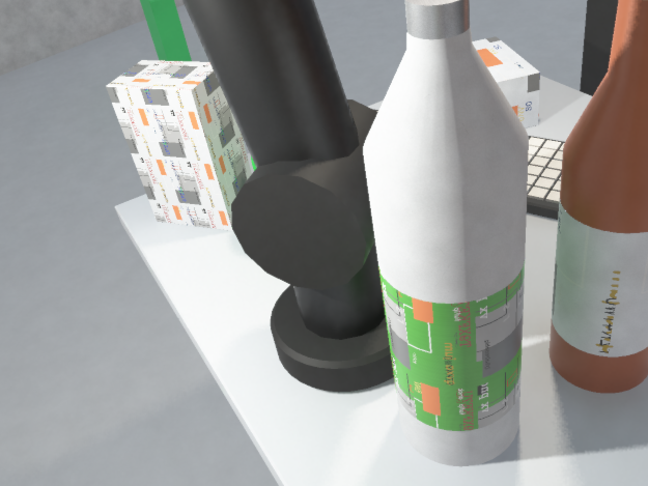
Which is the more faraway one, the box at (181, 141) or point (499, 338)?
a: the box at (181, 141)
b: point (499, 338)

a

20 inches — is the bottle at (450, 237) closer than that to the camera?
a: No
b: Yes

b

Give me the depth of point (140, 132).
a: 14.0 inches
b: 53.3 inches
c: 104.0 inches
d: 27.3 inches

d

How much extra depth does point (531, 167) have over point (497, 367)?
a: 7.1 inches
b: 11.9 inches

b

